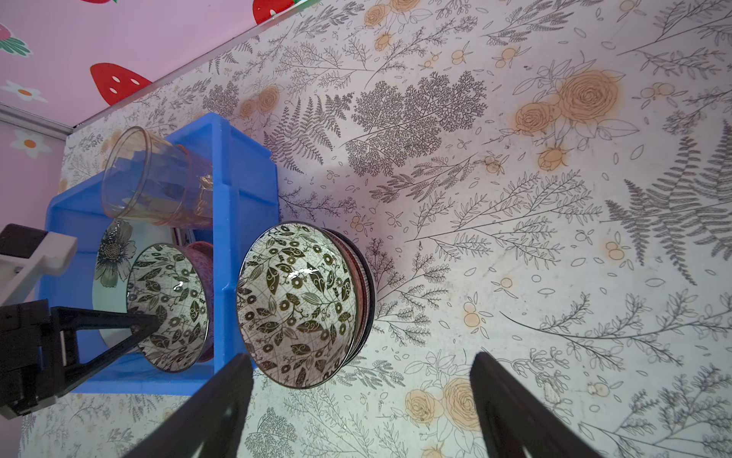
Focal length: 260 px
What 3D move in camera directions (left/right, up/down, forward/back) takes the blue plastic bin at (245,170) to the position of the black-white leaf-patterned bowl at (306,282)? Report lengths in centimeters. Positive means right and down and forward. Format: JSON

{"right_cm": 7.6, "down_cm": 10.3, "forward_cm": -4.7}

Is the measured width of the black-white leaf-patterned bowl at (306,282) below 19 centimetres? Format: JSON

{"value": true}

